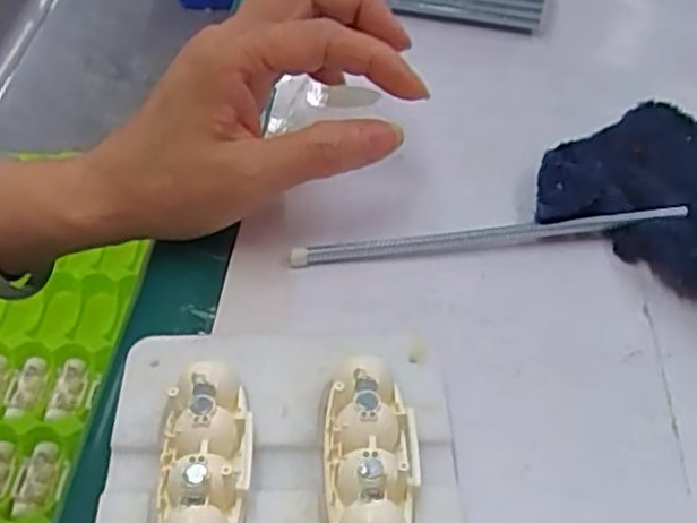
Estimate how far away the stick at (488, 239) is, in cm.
32.1
